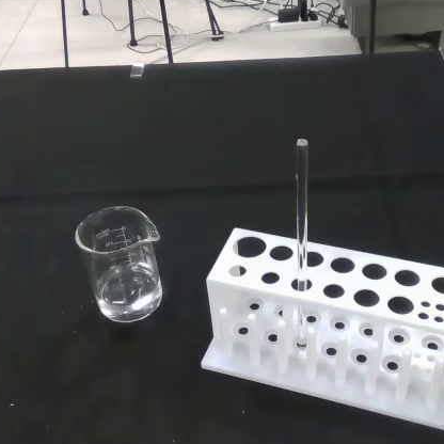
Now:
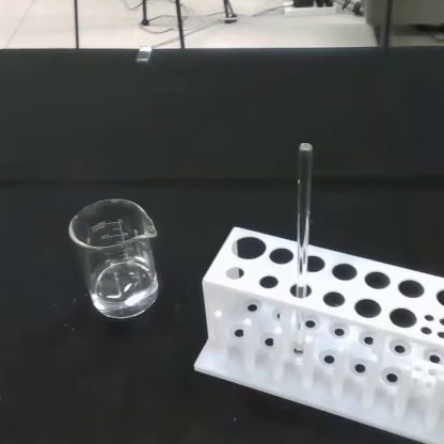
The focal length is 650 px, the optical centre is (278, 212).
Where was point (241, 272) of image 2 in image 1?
[243, 270]
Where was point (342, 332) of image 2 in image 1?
[342, 325]
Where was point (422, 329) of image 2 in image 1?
[419, 314]
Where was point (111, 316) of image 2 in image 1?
[118, 320]
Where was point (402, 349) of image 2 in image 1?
[401, 338]
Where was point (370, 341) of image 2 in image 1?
[370, 332]
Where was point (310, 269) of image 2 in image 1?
[309, 264]
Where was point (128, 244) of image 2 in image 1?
[132, 249]
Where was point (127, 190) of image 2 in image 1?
[125, 200]
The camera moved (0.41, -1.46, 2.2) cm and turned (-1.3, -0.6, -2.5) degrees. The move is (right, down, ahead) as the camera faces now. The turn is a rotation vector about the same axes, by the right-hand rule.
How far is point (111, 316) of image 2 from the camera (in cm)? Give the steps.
In image 1: (118, 320)
Lens distortion: small
With the camera's turn undone = (118, 320) rotated by (1.3, 0.6, 2.5) degrees = (122, 298)
Shift in y = 298 − 316 = -18 px
Pixels from centre = 298 − 212 = 86 px
Depth = (focal length × move down − pixels from centre × move ahead) / shift = (650 × (-1.46) − 86 × 2.2) / (-18) = (-949 − 189.2) / (-18) = -1138.2 / (-18) = 63.2 cm
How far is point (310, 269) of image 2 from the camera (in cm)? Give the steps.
In image 1: (309, 264)
Lens distortion: small
With the camera's turn undone = (309, 264) rotated by (1.3, 0.6, 2.5) degrees = (314, 251)
Shift in y = 251 − 269 = -18 px
Pixels from centre = 251 − 212 = 39 px
Depth = (focal length × move down − pixels from centre × move ahead) / shift = (650 × (-1.46) − 39 × 2.2) / (-18) = (-949 − 85.8) / (-18) = -1034.8 / (-18) = 57.5 cm
